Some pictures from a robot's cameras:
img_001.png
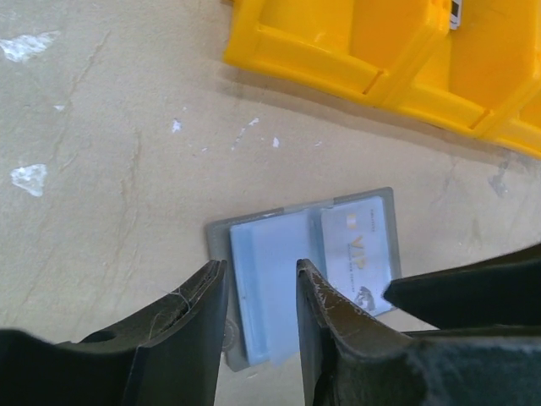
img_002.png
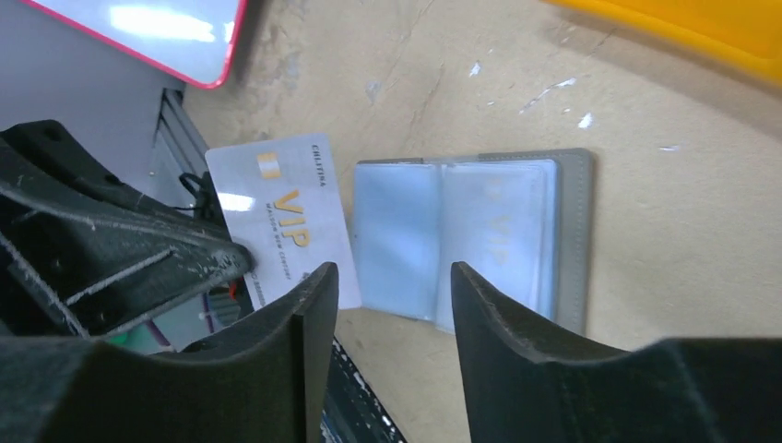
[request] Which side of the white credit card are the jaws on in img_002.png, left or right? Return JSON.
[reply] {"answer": "right"}
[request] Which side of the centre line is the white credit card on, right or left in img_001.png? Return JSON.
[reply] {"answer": "right"}
